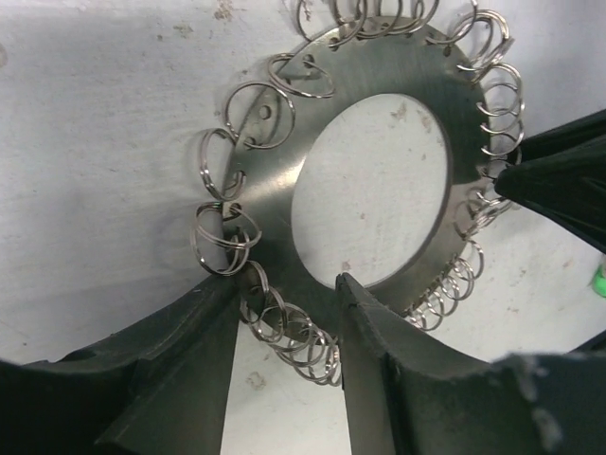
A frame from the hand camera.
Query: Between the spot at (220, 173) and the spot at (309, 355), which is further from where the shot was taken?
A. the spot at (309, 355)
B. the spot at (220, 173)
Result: A
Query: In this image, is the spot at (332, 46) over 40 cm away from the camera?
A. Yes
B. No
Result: B
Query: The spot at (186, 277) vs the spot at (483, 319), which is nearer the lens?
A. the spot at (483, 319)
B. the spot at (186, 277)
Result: B
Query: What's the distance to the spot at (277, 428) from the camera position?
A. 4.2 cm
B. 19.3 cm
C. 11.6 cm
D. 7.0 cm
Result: B
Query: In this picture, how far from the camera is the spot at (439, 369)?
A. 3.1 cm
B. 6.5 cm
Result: B
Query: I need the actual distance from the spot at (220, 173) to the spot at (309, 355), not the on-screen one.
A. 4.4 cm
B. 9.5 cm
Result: B
